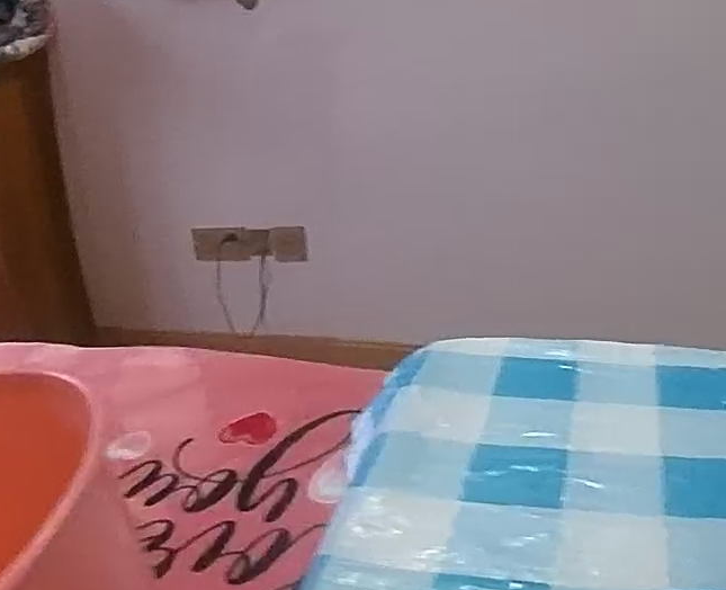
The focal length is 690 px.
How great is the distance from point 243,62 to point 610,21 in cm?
85.9

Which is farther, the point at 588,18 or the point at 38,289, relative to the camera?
the point at 38,289

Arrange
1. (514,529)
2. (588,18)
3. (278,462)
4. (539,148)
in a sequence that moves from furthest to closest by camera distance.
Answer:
(539,148) > (588,18) > (278,462) > (514,529)

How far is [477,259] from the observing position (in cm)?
159.7

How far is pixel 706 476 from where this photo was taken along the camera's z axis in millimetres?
354

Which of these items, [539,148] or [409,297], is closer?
[539,148]

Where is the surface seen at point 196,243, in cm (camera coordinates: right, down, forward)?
(-46.8, -15.0, 189.3)

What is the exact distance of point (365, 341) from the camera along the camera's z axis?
5.915 feet

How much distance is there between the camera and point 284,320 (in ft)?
6.163

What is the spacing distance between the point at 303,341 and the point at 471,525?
60.42 inches

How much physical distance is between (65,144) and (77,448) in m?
1.916

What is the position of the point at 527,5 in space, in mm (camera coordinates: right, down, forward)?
(306, -613, 1327)

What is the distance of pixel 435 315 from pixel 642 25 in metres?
0.840

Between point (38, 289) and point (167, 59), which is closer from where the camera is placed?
point (167, 59)

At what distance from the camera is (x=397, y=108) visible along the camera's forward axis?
5.011 ft

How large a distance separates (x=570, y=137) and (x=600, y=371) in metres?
1.036

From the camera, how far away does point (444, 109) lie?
1489mm

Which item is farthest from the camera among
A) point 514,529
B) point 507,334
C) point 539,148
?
point 507,334

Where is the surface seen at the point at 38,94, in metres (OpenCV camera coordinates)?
(-0.987, -0.615, 1.843)

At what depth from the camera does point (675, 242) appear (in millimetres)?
1392

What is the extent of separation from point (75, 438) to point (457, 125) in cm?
132.8

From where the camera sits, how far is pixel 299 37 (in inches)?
61.12

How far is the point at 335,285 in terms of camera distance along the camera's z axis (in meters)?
1.774
